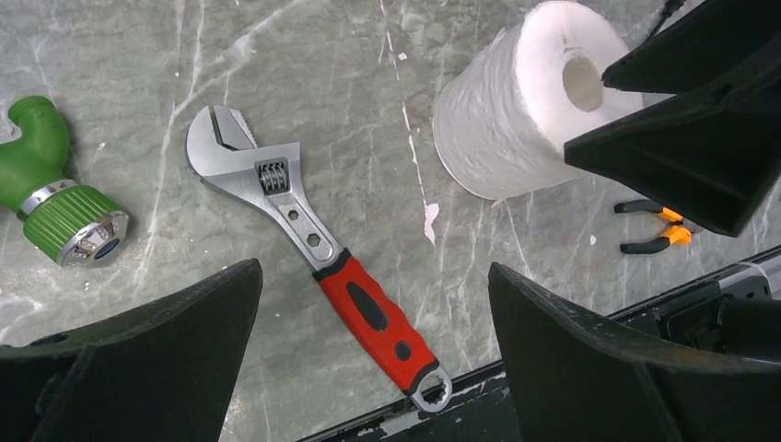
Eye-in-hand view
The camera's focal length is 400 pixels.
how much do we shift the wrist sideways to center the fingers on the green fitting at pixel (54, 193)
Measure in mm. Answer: Around 158 mm left.
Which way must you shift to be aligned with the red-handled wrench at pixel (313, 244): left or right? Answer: I'm going with left.
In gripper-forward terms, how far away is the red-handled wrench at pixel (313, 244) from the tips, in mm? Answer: 75 mm ahead.
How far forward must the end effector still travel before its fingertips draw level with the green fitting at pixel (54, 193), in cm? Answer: 5.0 cm in the pointing direction.
